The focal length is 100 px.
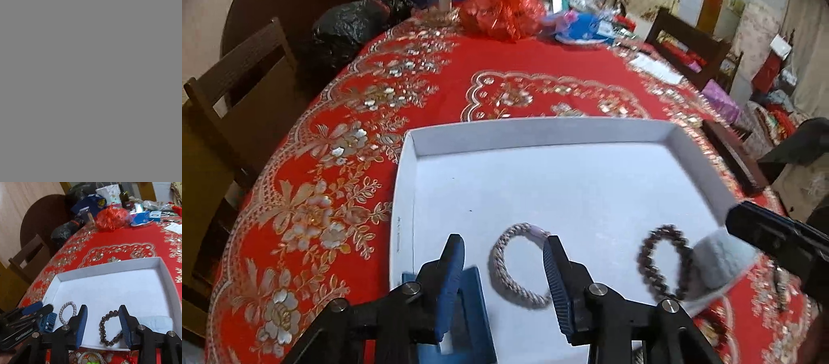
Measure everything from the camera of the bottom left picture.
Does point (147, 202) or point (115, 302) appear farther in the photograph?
point (147, 202)

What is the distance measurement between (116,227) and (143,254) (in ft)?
1.084

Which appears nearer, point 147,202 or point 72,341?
point 72,341

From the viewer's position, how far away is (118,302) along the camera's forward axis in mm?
217

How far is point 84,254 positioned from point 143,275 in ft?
0.953

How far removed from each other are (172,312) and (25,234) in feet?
3.996

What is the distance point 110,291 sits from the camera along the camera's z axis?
0.819 ft

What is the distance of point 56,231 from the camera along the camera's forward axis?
846 millimetres

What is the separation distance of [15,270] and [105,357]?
0.877 m

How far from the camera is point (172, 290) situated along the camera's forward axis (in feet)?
0.519

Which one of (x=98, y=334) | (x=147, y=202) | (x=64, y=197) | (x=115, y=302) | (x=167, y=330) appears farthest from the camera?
(x=64, y=197)

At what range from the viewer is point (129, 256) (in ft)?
1.072

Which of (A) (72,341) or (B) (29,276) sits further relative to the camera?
(B) (29,276)

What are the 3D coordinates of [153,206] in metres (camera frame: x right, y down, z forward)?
(0.489, -0.573, 0.604)

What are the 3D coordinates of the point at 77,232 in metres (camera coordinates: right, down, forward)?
(-0.111, -0.328, 0.788)

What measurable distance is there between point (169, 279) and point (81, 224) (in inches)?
41.52

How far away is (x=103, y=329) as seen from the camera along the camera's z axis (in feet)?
0.589

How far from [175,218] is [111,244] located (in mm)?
534

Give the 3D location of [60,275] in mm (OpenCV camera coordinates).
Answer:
(-107, 8, 353)

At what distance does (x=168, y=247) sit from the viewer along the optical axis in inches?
11.19

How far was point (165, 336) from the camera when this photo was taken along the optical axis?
53 millimetres

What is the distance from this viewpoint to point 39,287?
41.7 centimetres

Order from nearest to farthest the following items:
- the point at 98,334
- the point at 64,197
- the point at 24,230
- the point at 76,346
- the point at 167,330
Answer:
1. the point at 76,346
2. the point at 167,330
3. the point at 98,334
4. the point at 24,230
5. the point at 64,197
